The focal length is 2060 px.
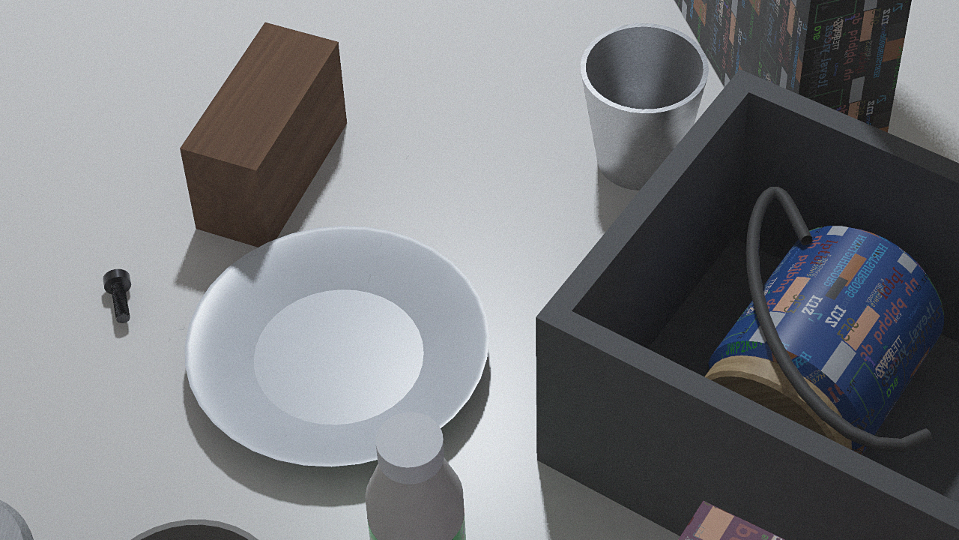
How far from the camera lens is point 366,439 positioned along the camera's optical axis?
1077 mm

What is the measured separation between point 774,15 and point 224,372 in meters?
0.36

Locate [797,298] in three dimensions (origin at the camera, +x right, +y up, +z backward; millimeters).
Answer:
(159, -14, -1030)

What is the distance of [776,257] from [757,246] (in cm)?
10.9

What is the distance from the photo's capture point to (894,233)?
3.578ft

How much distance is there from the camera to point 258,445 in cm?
107.1

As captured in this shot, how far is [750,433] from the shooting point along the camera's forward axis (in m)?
0.95

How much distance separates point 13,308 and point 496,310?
0.27 m

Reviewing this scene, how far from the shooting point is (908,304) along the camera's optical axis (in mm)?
1039

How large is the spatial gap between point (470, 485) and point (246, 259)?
19.0 centimetres

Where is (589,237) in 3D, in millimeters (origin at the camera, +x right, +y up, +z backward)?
(63, 19, -1179)

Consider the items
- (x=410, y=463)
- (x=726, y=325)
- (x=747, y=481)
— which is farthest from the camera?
(x=726, y=325)

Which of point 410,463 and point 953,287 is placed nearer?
point 410,463

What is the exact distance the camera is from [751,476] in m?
0.97

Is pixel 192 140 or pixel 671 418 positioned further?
pixel 192 140

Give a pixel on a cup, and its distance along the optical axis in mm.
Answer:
(640,82), 1206 mm

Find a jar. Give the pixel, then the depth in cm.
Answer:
(836,331), 101.5 cm

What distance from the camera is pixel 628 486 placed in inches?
41.13

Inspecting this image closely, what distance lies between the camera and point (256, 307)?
1.14 meters
